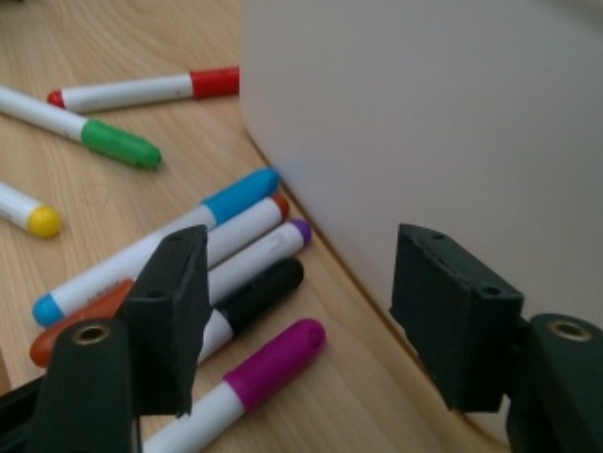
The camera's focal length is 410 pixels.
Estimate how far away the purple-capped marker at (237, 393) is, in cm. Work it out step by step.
Physical size ≈ 1.6 cm
Endpoints: (225, 377), (250, 410)
Apparent size = sqrt((250 - 225)^2 + (410 - 377)^2) = 41 px
Distance = focal length * physical size / apparent size = 410 * 1.6 / 41 = 16.0 cm
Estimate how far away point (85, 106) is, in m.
0.253
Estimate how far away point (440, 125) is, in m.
0.120
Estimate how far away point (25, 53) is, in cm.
29.5
